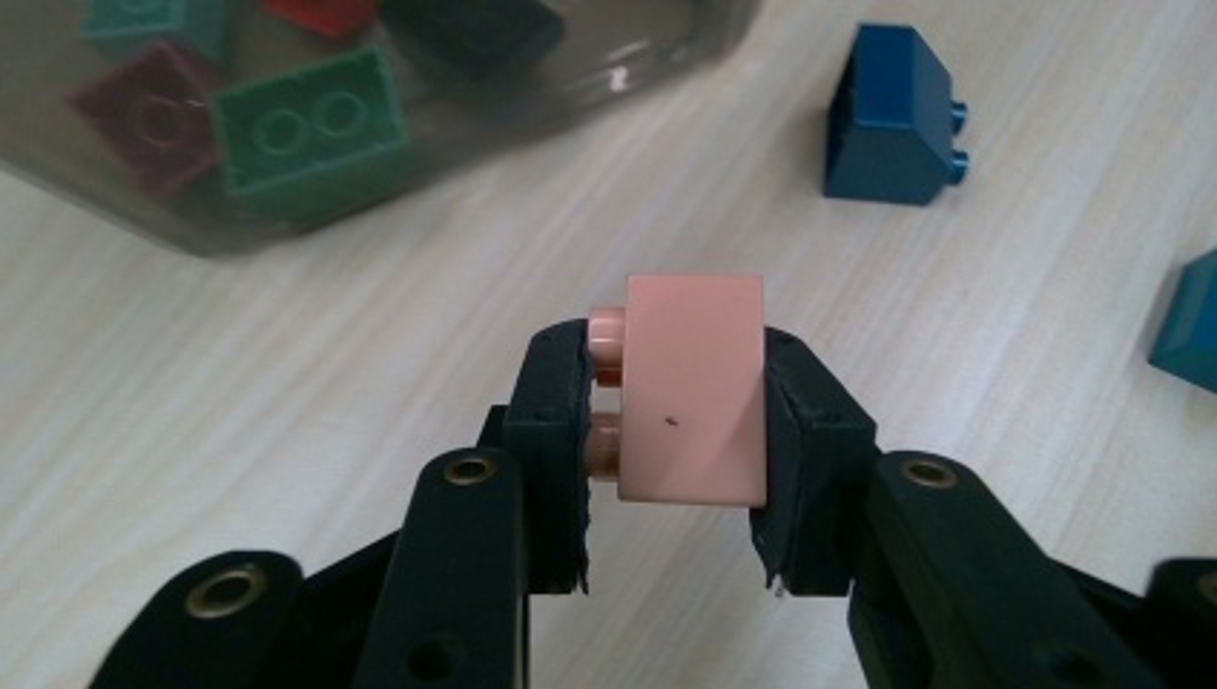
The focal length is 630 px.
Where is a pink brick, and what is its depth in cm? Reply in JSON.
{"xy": [693, 388], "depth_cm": 9.3}
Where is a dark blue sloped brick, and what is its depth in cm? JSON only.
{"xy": [894, 122], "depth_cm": 14.7}
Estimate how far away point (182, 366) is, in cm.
17.6
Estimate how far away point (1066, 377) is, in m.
0.153
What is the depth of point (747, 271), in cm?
17.1
